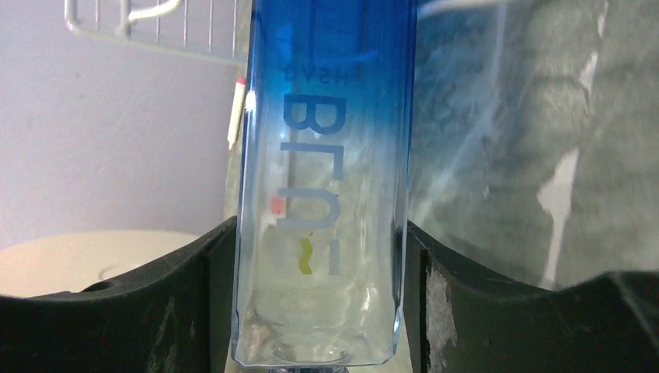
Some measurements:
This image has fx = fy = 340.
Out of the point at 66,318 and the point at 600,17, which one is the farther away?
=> point at 600,17
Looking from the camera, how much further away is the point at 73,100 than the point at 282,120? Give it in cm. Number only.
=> 34.6
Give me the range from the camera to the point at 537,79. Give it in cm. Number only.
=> 11.6
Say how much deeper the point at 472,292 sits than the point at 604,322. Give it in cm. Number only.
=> 3.0
